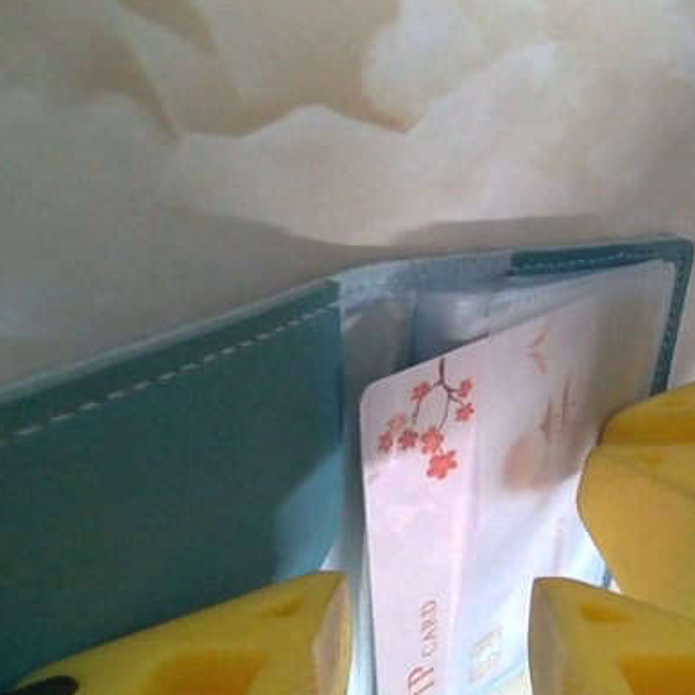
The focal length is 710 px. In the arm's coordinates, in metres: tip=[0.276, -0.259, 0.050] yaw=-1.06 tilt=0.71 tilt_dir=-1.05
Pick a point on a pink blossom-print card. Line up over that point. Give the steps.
Pink blossom-print card: pixel (418, 412)
Going straight down, the gripper lands at: (342, 520)
Gap right in the picture ≈ 0.013 m
Gap up in the picture ≈ 0.015 m
Picture right, in the arm's axes = (cos(yaw), sin(yaw)) = (cos(-1.06), sin(-1.06)) = (0.489, -0.872)
Picture up, in the arm's axes = (-sin(yaw), cos(yaw)) = (0.872, 0.489)
Move = gap right × picture right + gap up × picture up = 0.013 × (0.489, -0.872) + 0.015 × (0.872, 0.489) = (0.019, -0.004) m
New position = tip + move = (0.276, -0.259) + (0.019, -0.004) = (0.295, -0.263) m
Length of the move = √(0.019² + (-0.004)²) = 0.019 m
Already lined up (within 0.02 m)? 0.019 < 0.02, so yes
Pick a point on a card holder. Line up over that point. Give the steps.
Card holder: pixel (79, 506)
Going straight down, the gripper lands at: (342, 520)
Gap right in the picture ≈ -0.036 m
Gap up in the picture ≈ 0.025 m
Picture right, in the arm's axes = (cos(yaw), sin(yaw)) = (cos(-1.06), sin(-1.06)) = (0.489, -0.872)
Picture up, in the arm's axes = (-sin(yaw), cos(yaw)) = (0.872, 0.489)
Move = gap right × picture right + gap up × picture up = -0.036 × (0.489, -0.872) + 0.025 × (0.872, 0.489) = (0.004, 0.044) m
New position = tip + move = (0.276, -0.259) + (0.004, 0.044) = (0.280, -0.215) m
Length of the move = √(0.004² + 0.044²) = 0.044 m
Already lined up (within 0.02 m)? 0.044 ≥ 0.02, so no
